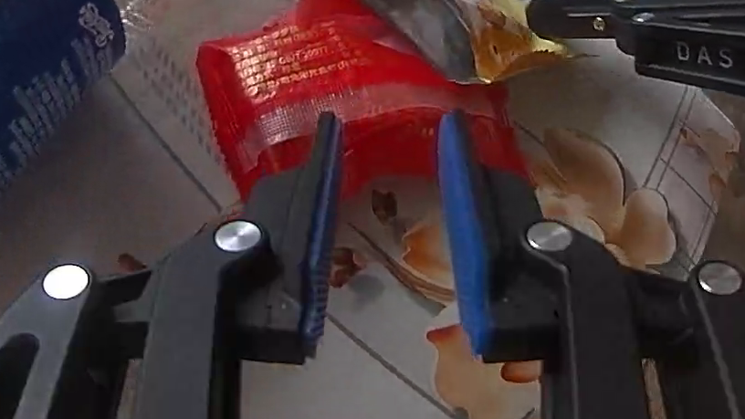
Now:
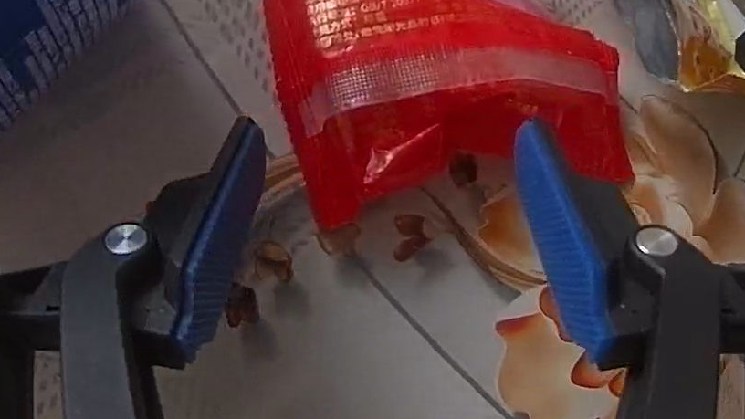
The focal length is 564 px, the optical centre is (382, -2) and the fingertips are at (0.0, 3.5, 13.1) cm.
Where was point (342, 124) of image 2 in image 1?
[272, 156]
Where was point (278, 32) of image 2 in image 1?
[212, 89]
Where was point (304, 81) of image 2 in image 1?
[238, 126]
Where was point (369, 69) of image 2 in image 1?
[290, 110]
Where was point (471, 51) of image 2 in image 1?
[373, 87]
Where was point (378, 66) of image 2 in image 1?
[297, 106]
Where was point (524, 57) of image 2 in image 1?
[419, 89]
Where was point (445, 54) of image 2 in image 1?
[352, 92]
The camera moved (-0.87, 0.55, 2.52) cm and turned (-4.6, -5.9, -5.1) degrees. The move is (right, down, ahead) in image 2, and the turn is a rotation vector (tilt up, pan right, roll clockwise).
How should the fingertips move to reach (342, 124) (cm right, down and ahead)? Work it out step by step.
In image 1: (272, 156)
Lens distortion: too large to triangulate
Depth ≈ 12.5 cm
Right of the camera = (x - centre x) · depth / focal length = (342 - 382) · 12.5 / 564 = -0.9 cm
Down from the camera = (y - centre y) · depth / focal length = (124 - (-2)) · 12.5 / 564 = 2.8 cm
Offset = (right, down, depth) - fingertips = (-0.9, 2.8, 12.5) - (0.0, 3.5, 13.1) = (-0.9, -0.7, -0.6) cm
Between the fingers? yes
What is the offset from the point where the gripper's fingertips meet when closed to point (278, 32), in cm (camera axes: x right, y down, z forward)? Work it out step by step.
In image 1: (212, 89)
Lens distortion: too large to triangulate
Depth ≈ 13.4 cm
Right of the camera = (x - centre x) · depth / focal length = (278 - 382) · 13.4 / 564 = -2.5 cm
Down from the camera = (y - centre y) · depth / focal length = (32 - (-2)) · 13.4 / 564 = 0.8 cm
Offset = (right, down, depth) - fingertips = (-2.5, 0.8, 13.4) - (0.0, 3.5, 13.1) = (-2.5, -2.7, 0.3) cm
Between the fingers? no
